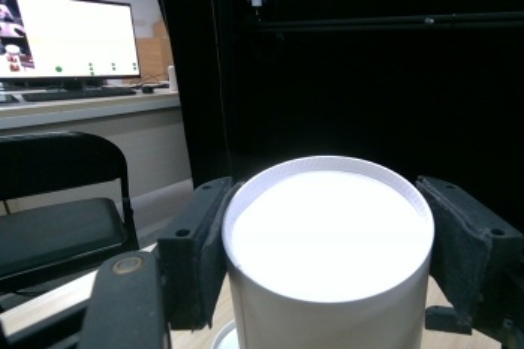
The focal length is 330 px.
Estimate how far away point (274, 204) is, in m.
0.094
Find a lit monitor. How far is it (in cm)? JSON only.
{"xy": [66, 38], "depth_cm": 146.7}
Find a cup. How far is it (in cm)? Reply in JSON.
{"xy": [328, 298], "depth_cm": 6.8}
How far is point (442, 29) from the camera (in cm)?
90.2
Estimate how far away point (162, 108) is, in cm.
161.2
